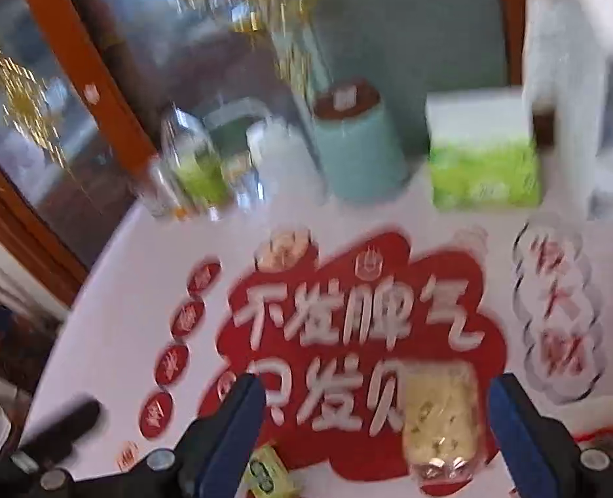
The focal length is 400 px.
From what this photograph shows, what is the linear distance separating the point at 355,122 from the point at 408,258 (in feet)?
0.557

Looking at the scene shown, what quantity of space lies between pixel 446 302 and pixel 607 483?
0.347 m

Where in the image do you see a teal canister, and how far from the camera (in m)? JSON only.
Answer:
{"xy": [362, 147], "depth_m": 0.466}

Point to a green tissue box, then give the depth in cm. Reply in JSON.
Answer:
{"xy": [483, 157], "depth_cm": 41.7}

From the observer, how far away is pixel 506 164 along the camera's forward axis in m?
0.404

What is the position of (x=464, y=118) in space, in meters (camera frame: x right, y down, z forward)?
(0.182, -0.159, 0.433)

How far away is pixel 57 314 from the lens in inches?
55.75

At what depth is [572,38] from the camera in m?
0.276

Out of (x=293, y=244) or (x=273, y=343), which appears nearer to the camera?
(x=273, y=343)

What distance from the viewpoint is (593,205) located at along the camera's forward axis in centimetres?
33.8

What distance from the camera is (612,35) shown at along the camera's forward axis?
0.194 meters

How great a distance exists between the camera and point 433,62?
1.564 ft

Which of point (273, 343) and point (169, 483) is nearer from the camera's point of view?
point (169, 483)

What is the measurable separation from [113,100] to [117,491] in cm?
68.3

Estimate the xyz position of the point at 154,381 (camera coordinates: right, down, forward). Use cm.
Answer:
(-19.7, 16.1, 46.4)

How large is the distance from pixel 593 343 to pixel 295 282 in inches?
13.35

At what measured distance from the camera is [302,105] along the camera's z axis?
1.842 ft

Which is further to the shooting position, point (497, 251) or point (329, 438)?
point (497, 251)

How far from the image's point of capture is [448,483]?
273mm
